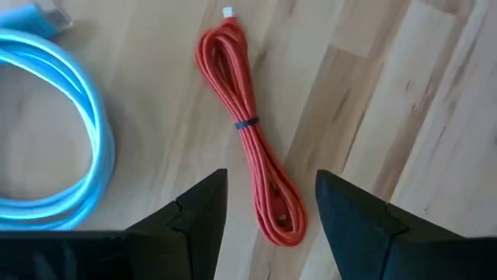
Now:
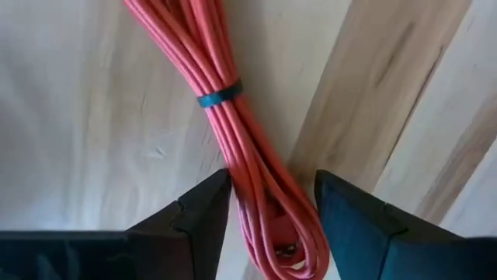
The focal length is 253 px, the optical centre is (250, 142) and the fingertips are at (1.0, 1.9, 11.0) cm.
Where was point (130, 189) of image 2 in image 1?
[190, 175]
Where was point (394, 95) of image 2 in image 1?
[341, 130]
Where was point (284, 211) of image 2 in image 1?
[280, 193]
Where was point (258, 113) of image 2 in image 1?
[265, 136]
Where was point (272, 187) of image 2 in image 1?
[274, 177]
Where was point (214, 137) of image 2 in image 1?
[242, 146]
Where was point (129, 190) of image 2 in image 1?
[190, 175]
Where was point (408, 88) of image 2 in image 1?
[348, 128]
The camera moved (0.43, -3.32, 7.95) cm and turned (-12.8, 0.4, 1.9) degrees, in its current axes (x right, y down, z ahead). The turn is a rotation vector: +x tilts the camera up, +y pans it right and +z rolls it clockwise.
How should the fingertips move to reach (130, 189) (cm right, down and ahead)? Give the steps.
Match in image 1: (190, 175)
Lens distortion: small
Corrected for the turn = (190, 175) rotated by (12.8, -0.4, -1.9) degrees = (189, 120)
Disparity in y = 120 - 189 = -69 px
Pixels from centre = 120 - 142 = -22 px
Depth = (focal length × move down - pixels from centre × move ahead) / disparity = (253 × (-3.32) - (-22) × 7.95) / (-69) = (-839.96 - (-174.9)) / (-69) = -665.06 / (-69) = 9.6 cm
Right of the camera = (x - centre x) × depth / focal length = (130 - 250) × 9.6 / 253 = -4.6 cm
Down from the camera = (y - centre y) × depth / focal length = (189 - 142) × 9.6 / 253 = 1.8 cm
From the fingertips = (right, down, depth) - fingertips = (-4.6, 1.8, 9.6) - (1.0, 1.9, 11.0) = (-5.6, -0.1, -1.4) cm
Would the fingertips close on that exact spot? no
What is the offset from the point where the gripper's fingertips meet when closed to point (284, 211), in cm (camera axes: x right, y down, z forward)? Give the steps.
Match in image 1: (280, 193)
Lens distortion: small
Corrected for the turn = (280, 193) rotated by (12.8, -0.4, -1.9) degrees = (278, 135)
Disparity in y = 135 - 211 = -76 px
Pixels from centre = 135 - 142 = -7 px
Depth = (focal length × move down - pixels from centre × move ahead) / disparity = (253 × (-3.32) - (-7) × 7.95) / (-76) = (-839.96 - (-55.65)) / (-76) = -784.31 / (-76) = 10.3 cm
Right of the camera = (x - centre x) × depth / focal length = (284 - 250) × 10.3 / 253 = 1.4 cm
Down from the camera = (y - centre y) × depth / focal length = (211 - 142) × 10.3 / 253 = 2.8 cm
From the fingertips = (right, down, depth) - fingertips = (1.4, 2.8, 10.3) - (1.0, 1.9, 11.0) = (0.4, 0.9, -0.7) cm
Would the fingertips close on that exact spot? yes
